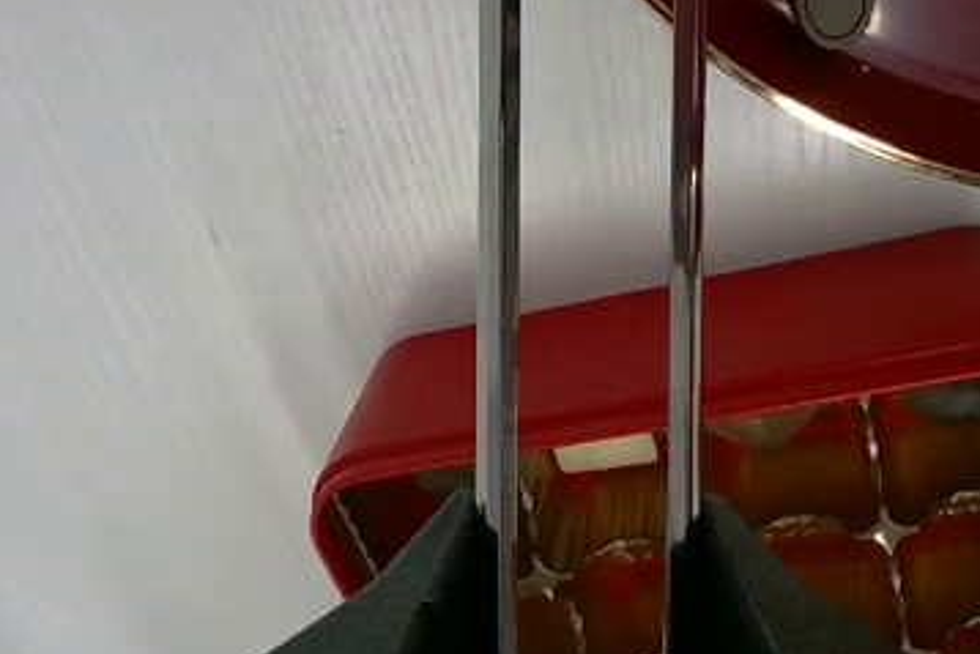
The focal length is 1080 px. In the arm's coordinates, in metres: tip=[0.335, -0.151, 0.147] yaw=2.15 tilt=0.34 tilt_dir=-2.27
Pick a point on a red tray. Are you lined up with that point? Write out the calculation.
Red tray: pixel (945, 307)
Where the gripper would land: (645, 180)
Gap right in the image ≈ 0.067 m
Gap up in the image ≈ -0.013 m
Image right, in the arm's axes = (cos(yaw), sin(yaw)) = (cos(2.15), sin(2.15)) = (-0.547, 0.837)
Image up, in the arm's axes = (-sin(yaw), cos(yaw)) = (-0.837, -0.547)
Move = gap right * image right + gap up * image up = 0.067 * (-0.547, 0.837) + (-0.013) * (-0.837, -0.547) = (-0.026, 0.063) m
Goal = tip + move = (0.335, -0.151) + (-0.026, 0.063) = (0.309, -0.088) m
Length of the move = sqrt((-0.026)^2 + 0.063^2) = 0.068 m
Lined up (within 0.02 m)? 0.068 >= 0.02, so no
